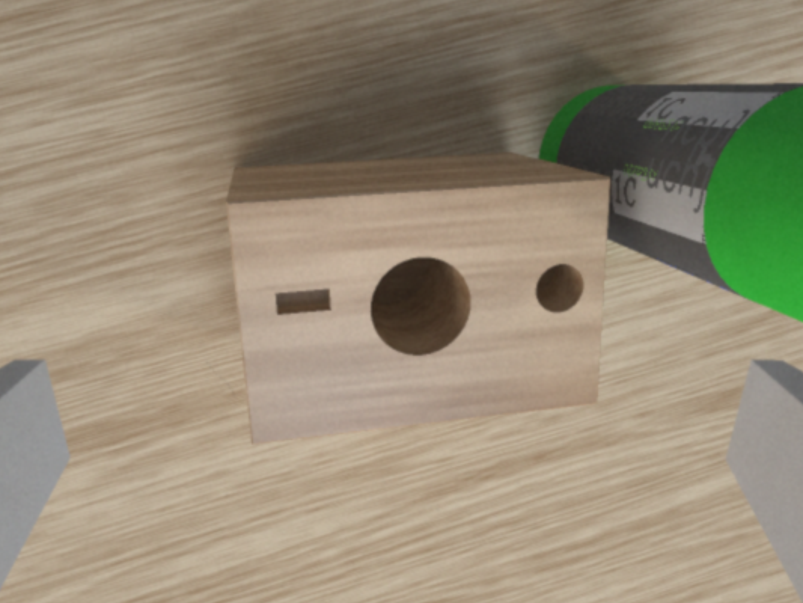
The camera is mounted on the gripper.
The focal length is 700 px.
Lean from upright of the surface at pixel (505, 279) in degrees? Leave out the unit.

90

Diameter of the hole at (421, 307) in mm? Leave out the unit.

25

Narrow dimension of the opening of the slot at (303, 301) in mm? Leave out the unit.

5

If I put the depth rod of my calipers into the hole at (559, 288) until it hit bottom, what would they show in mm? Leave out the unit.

18

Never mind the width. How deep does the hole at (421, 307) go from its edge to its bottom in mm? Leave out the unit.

44

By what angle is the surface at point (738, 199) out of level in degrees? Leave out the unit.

90

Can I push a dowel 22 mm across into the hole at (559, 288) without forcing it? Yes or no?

No.

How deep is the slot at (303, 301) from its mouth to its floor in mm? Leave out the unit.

6

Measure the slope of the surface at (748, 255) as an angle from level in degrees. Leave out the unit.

89

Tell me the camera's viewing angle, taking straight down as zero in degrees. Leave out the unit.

20

